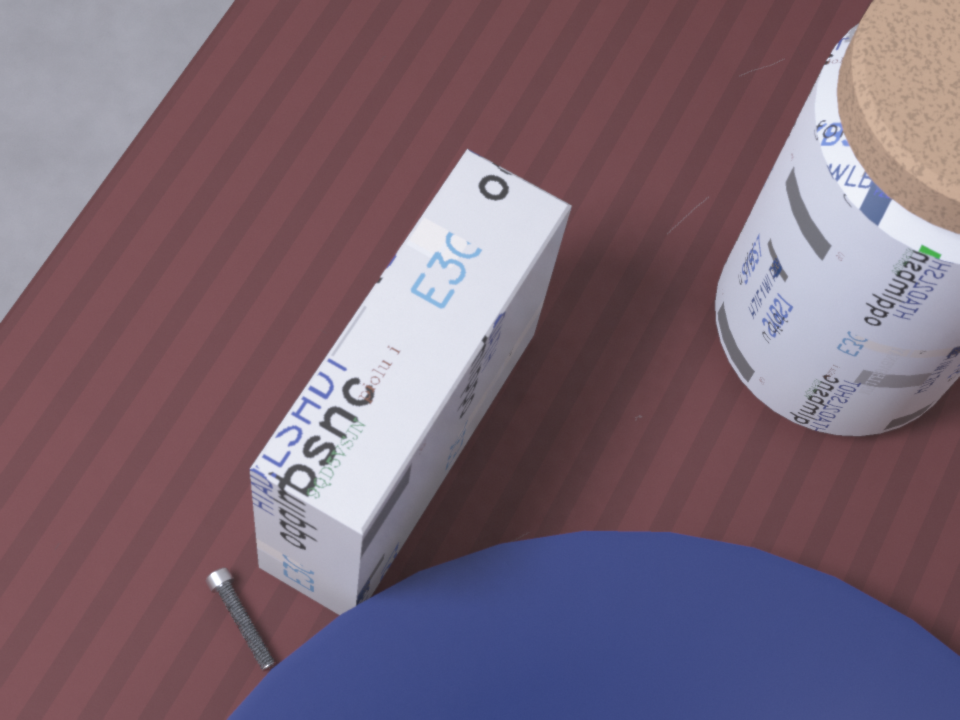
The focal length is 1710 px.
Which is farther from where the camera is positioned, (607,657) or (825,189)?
(607,657)

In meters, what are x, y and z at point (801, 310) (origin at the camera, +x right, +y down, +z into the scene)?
(0.075, -0.012, 0.399)

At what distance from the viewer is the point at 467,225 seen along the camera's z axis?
1.249 feet

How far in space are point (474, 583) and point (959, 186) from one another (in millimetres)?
146

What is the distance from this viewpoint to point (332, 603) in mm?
411

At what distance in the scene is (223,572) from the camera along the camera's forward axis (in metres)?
0.413

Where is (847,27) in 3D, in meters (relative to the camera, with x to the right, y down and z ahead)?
(0.108, -0.098, 0.501)

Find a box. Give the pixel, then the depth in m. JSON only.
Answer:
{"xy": [405, 385], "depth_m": 0.364}

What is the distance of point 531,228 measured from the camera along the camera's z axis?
0.382 metres

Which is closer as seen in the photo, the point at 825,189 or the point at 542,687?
the point at 825,189

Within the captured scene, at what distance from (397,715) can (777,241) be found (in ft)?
0.462

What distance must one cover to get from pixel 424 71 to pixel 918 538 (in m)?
0.186

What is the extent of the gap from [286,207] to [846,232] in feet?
0.533

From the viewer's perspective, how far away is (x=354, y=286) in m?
0.453

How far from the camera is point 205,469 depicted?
429 mm

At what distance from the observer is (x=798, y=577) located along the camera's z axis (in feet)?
1.344

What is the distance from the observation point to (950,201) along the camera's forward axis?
33.8 centimetres
